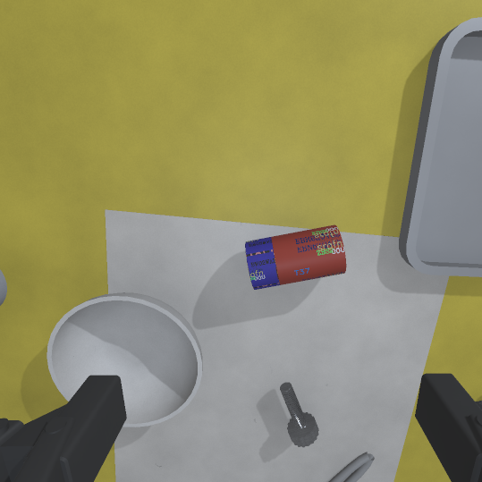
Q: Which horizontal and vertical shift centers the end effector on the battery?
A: 0.6 inches right, 0.6 inches up
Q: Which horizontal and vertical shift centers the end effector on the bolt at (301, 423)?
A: 1.0 inches right, 5.0 inches down
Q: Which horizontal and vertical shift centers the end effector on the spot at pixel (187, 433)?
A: 2.8 inches left, 6.0 inches down
